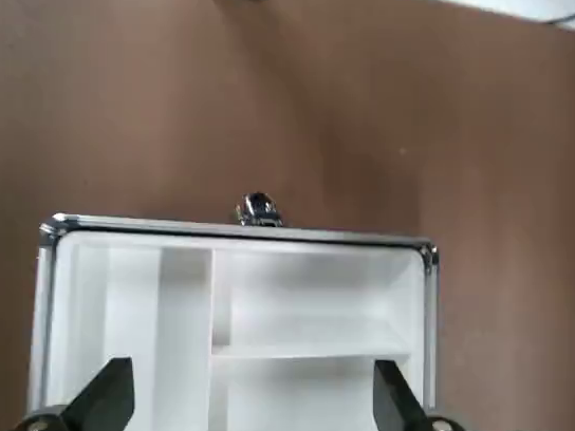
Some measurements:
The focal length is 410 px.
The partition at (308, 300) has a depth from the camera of 29.2 centimetres.
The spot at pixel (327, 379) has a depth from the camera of 29.0 centimetres.
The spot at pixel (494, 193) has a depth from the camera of 45.6 centimetres.
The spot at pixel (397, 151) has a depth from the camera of 42.5 centimetres.
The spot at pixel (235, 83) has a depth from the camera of 38.0 centimetres.
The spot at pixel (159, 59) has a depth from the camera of 36.1 centimetres.
